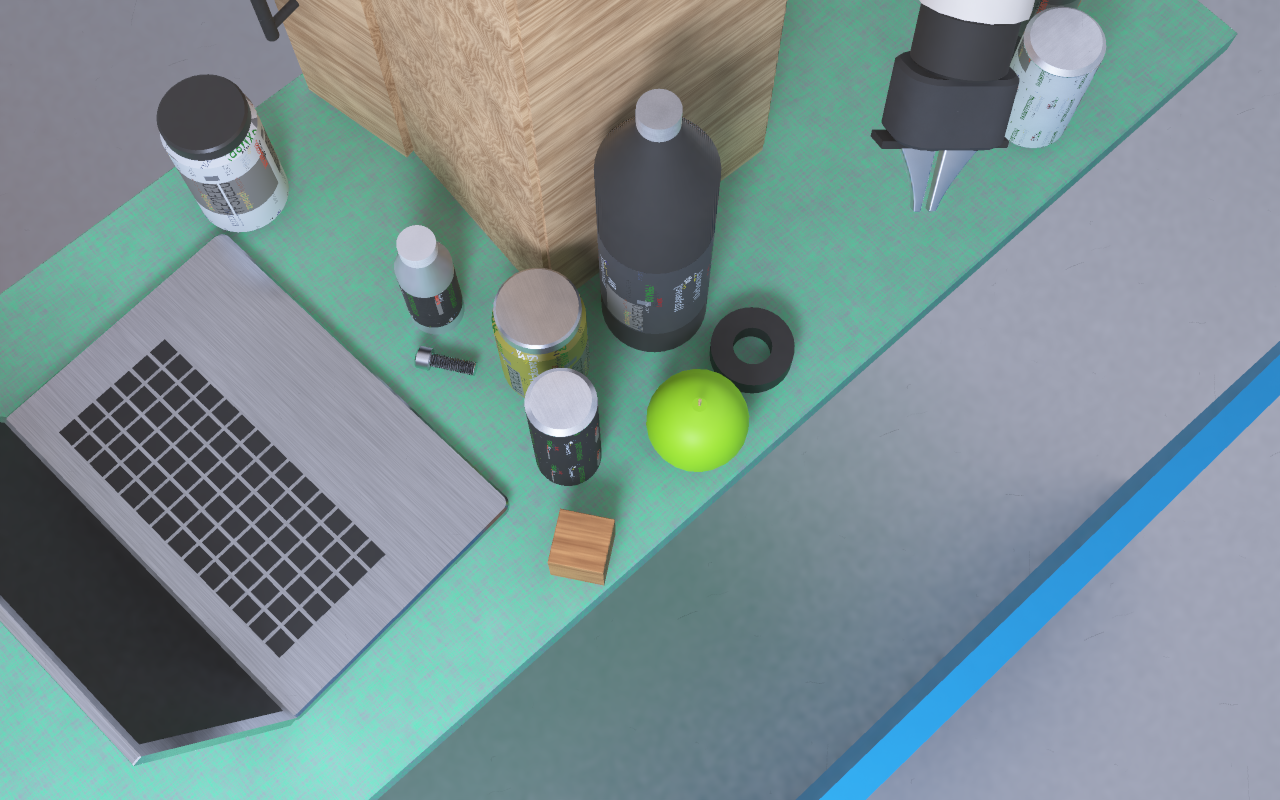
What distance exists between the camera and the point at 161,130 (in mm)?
1137

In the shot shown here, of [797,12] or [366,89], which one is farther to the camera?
[797,12]

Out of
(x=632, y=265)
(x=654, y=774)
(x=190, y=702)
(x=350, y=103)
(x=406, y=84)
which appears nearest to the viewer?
(x=190, y=702)

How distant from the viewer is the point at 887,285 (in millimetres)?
1243

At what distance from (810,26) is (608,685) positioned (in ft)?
3.28

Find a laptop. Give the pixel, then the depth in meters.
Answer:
(220, 513), 1.162 meters

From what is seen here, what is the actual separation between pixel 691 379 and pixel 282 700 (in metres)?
0.39

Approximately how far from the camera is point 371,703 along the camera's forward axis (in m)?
1.12

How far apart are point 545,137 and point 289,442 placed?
360mm

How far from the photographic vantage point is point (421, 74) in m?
1.09

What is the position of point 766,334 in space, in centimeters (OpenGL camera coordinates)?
(10.4, 5.4, -121.0)

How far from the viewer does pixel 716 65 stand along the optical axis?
1084 millimetres

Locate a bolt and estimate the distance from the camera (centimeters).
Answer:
(443, 362), 120.5 centimeters

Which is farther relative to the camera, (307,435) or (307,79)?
(307,79)

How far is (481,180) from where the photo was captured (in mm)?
1150

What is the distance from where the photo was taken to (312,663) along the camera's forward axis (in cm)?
112.3

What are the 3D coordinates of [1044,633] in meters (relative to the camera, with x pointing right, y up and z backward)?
(0.553, -0.319, -2.020)

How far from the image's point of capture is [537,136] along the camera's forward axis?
97.8cm

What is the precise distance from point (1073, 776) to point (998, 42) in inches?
49.51
